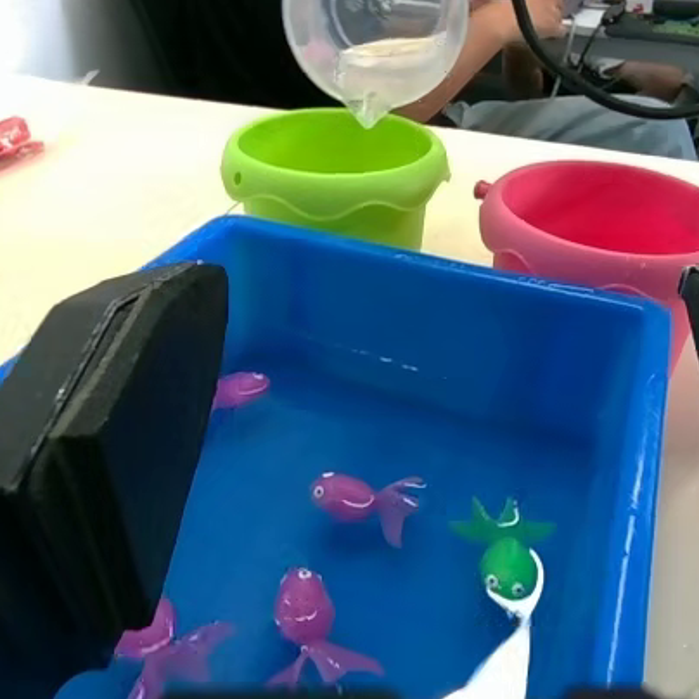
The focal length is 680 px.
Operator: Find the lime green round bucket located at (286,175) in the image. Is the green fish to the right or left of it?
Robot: right
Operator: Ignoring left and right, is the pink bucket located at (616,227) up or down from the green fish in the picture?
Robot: up
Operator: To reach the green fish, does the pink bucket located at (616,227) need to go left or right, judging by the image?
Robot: left
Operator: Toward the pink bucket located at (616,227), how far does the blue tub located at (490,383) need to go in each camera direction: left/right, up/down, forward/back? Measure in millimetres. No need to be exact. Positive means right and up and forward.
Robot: [73, 73, 73]
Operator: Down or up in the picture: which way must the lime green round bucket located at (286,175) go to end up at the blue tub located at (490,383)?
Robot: down
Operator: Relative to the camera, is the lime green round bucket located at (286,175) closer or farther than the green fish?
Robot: farther
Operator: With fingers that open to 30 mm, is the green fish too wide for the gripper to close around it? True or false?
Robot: False.
